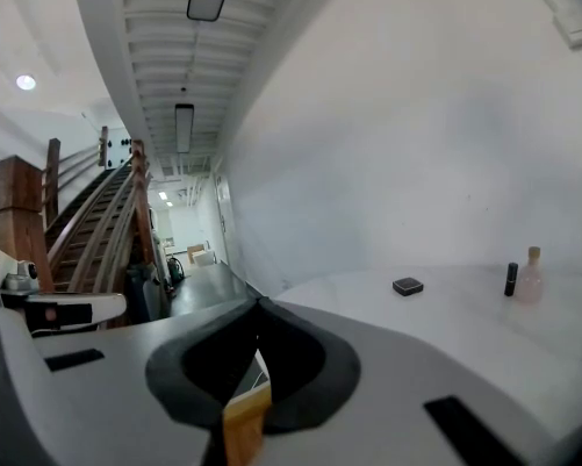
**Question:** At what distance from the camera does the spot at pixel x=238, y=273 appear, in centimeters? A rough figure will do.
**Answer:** 282 centimetres

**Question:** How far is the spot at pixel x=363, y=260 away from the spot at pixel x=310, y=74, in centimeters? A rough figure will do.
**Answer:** 101 centimetres

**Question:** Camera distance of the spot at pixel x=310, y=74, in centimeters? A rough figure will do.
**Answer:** 75 centimetres

